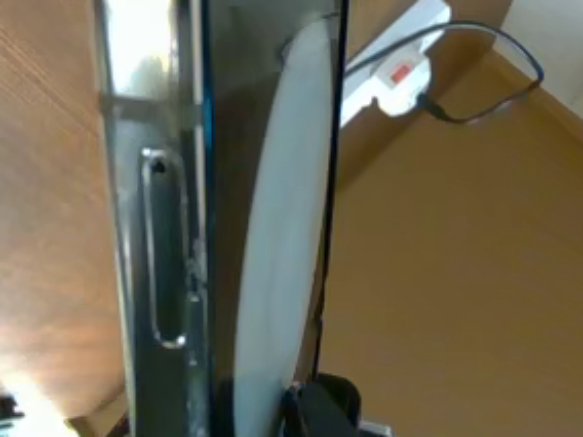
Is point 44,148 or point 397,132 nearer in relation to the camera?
point 44,148

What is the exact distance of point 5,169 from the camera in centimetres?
33.4

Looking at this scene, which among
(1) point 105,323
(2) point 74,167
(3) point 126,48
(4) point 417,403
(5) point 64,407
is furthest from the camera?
(4) point 417,403

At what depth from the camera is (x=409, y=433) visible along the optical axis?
2.945ft

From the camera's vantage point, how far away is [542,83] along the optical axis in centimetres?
99.9

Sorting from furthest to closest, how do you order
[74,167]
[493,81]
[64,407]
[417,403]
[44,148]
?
[493,81], [417,403], [64,407], [74,167], [44,148]

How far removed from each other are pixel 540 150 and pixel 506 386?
1.096 feet

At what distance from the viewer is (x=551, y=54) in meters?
0.92

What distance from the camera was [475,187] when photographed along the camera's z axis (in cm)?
96.6

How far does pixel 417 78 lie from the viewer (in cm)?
58.2

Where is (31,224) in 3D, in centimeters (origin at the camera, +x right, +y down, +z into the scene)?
(-15.8, 0.4, 39.8)

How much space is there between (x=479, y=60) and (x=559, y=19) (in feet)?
0.56

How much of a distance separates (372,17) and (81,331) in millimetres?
386

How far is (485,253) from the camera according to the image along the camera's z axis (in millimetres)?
942

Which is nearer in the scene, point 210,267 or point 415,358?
point 210,267

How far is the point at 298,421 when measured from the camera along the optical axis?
0.07 metres

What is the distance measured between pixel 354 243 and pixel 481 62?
1.115 feet

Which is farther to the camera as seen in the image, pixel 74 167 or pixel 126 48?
pixel 74 167

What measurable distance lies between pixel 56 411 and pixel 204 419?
2.611ft

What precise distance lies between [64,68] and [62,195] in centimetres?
11.4

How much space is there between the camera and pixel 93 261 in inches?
20.20

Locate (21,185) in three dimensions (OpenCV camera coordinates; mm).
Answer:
(-149, -18, 357)

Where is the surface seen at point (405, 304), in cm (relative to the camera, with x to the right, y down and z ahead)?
(15.5, 11.8, 93.7)
